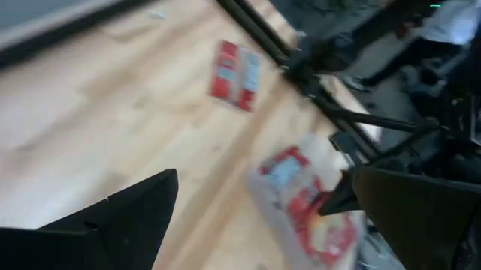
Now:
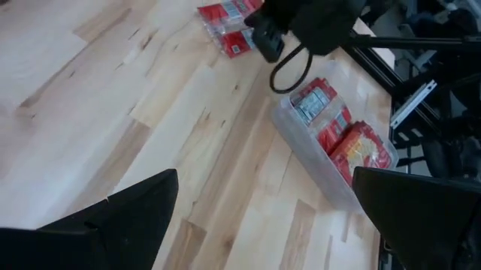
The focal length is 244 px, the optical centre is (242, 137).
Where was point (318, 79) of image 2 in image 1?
[293, 149]
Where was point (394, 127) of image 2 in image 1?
hidden
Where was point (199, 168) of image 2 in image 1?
hidden
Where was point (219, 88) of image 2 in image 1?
[200, 148]
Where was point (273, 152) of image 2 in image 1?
[241, 213]
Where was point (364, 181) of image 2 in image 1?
on the gripper
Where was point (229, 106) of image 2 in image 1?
[206, 164]
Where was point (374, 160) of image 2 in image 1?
[339, 231]
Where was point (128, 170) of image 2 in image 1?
hidden
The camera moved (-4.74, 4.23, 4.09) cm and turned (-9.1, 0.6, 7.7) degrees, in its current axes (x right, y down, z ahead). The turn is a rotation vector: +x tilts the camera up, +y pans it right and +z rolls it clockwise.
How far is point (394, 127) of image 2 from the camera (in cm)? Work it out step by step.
In image 1: hidden, so can't triangulate
Depth: about 66.9 cm
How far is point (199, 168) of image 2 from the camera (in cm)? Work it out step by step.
In image 1: hidden, so can't triangulate
Depth: about 35.4 cm
